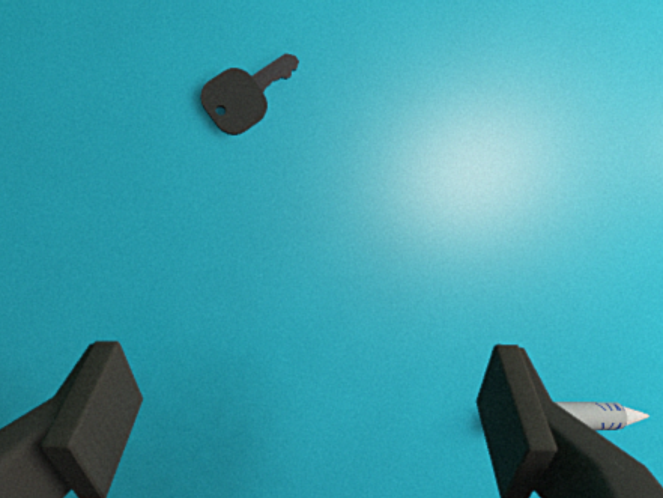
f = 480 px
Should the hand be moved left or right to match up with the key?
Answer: The key? left.
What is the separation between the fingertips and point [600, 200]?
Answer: I estimate 19.5 centimeters.
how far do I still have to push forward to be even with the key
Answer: 11.1 centimeters in the pointing direction.
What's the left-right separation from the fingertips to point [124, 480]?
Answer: For point [124, 480]: 7.6 centimeters to the left.
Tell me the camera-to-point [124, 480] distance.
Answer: Depth: 18.7 centimeters.
